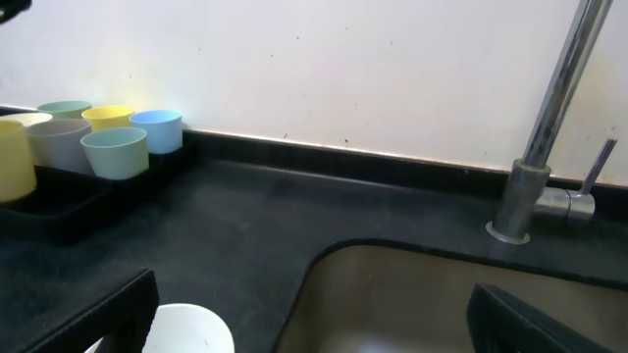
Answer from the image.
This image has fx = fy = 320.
Of the point at [86, 38] and the point at [387, 256], the one farther from the camera is the point at [86, 38].
Measured from the camera, the closer of the point at [492, 97] and the point at [127, 291] is the point at [127, 291].
The camera sees the point at [279, 305] at a depth of 29.3 cm.
